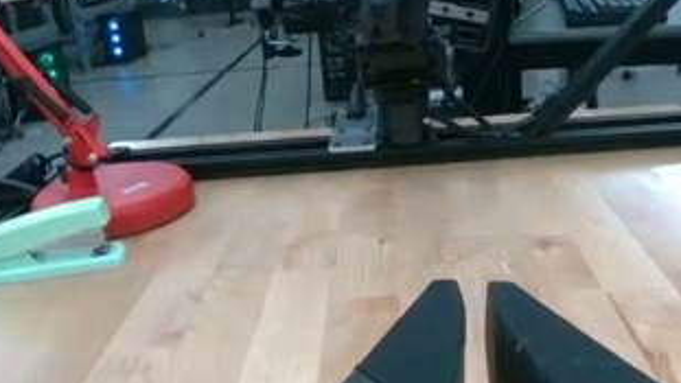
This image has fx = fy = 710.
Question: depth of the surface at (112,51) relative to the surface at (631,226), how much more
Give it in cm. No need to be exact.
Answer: 424

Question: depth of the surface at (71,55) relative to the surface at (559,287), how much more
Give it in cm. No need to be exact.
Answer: 426

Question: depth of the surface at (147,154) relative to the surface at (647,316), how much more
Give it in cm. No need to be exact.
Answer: 41

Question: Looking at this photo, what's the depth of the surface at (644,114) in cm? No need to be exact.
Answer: 79

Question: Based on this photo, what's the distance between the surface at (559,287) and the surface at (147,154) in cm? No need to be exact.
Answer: 54

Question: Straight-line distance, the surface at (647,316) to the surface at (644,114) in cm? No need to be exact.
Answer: 43

